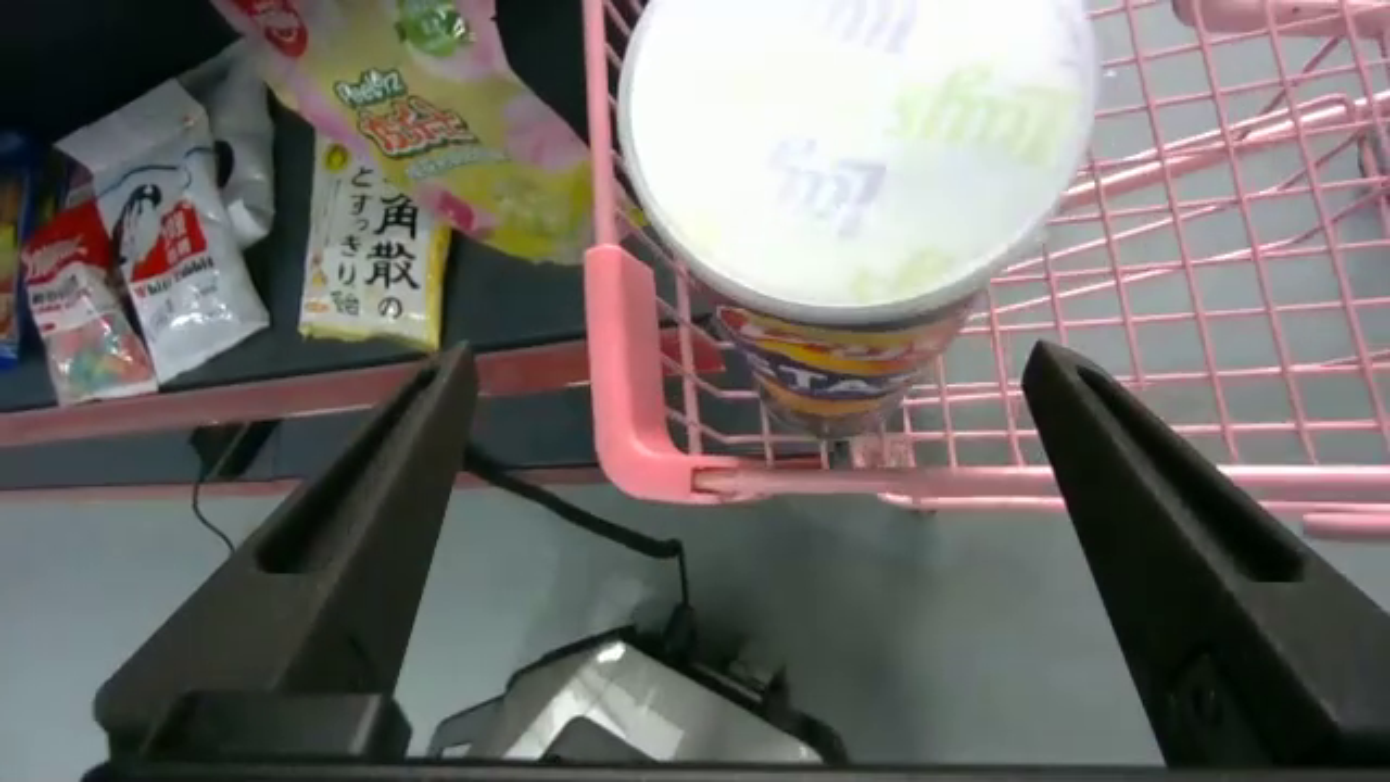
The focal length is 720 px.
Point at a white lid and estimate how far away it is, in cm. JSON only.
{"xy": [856, 131], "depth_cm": 10.9}
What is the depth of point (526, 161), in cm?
37.9
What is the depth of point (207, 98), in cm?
59.9
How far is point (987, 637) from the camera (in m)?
0.80
